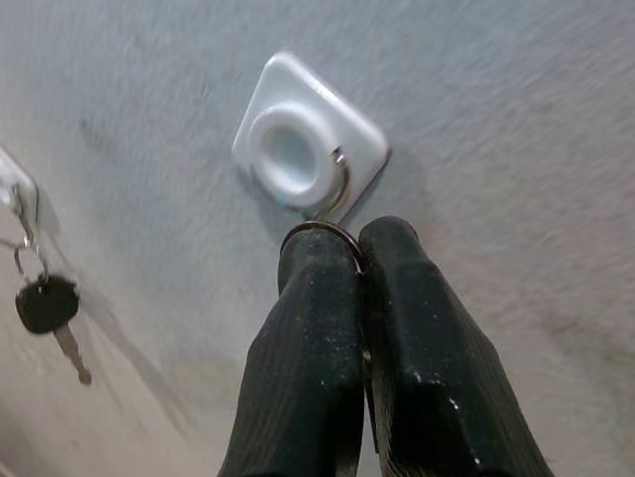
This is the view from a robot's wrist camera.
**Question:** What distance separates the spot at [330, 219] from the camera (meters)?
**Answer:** 0.128m

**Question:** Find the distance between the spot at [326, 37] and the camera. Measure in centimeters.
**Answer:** 10.5cm

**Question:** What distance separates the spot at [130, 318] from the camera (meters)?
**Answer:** 0.254m

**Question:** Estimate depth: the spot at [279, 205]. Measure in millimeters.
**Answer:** 141mm

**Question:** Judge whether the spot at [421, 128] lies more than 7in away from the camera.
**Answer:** nope

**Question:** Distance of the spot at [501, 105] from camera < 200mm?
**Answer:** yep

